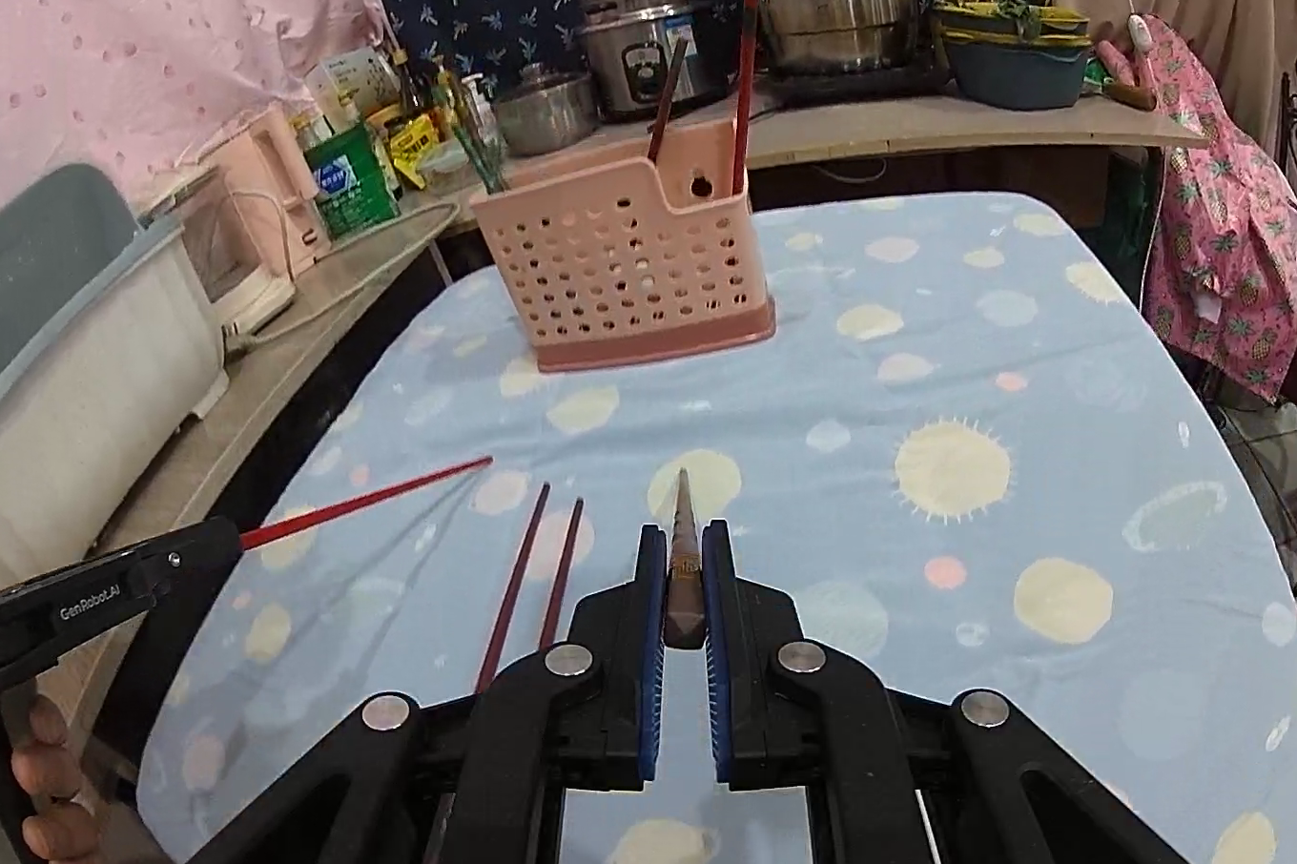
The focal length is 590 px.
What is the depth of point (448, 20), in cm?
106.7
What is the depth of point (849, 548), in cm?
26.4
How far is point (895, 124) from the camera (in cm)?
66.8
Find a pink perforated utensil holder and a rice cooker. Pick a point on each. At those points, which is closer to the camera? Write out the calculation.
Pink perforated utensil holder: pixel (627, 252), depth ≈ 37.6 cm
Rice cooker: pixel (646, 42), depth ≈ 83.9 cm
Depths: 37.6 < 83.9
Closer: pink perforated utensil holder
